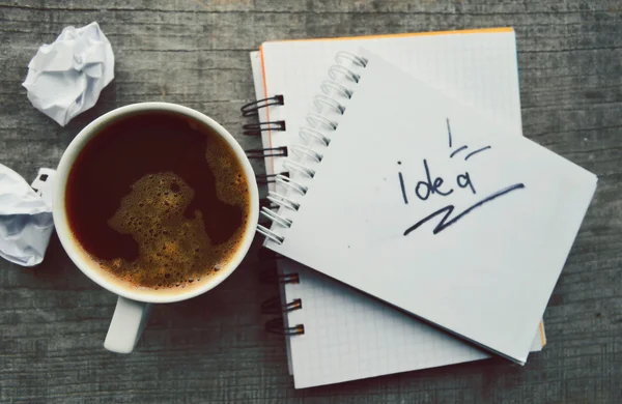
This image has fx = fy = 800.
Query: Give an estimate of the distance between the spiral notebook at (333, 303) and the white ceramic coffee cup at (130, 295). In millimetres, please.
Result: 106
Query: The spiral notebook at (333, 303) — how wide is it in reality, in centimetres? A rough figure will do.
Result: 14
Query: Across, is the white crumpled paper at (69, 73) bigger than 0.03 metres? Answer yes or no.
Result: yes
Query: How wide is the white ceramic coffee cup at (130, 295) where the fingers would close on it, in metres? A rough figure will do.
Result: 0.09
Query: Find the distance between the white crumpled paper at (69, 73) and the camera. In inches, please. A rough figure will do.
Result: 16
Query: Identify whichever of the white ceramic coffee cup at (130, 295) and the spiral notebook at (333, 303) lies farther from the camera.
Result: spiral notebook
